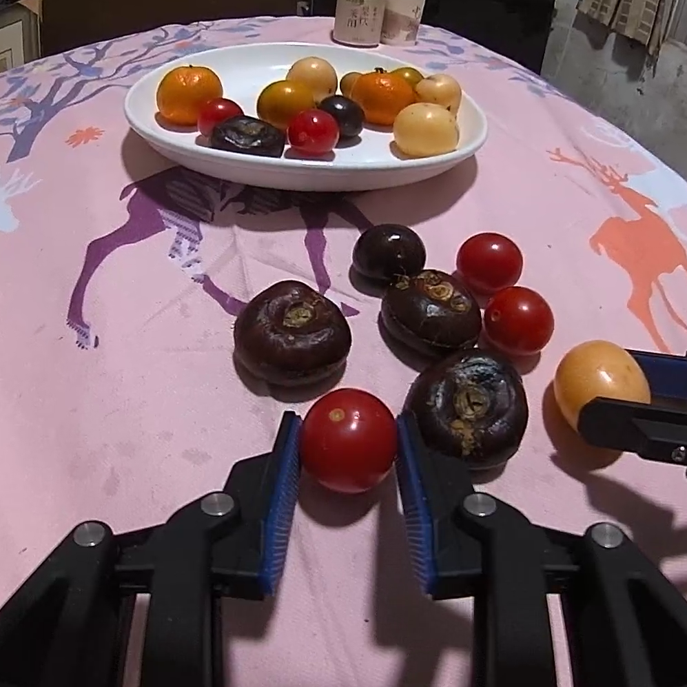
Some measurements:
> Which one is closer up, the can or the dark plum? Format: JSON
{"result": "dark plum"}
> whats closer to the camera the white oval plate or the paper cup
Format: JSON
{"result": "white oval plate"}
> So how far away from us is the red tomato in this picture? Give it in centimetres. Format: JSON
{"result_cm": 10.6}
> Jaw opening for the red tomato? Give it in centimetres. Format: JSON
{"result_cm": 2.6}
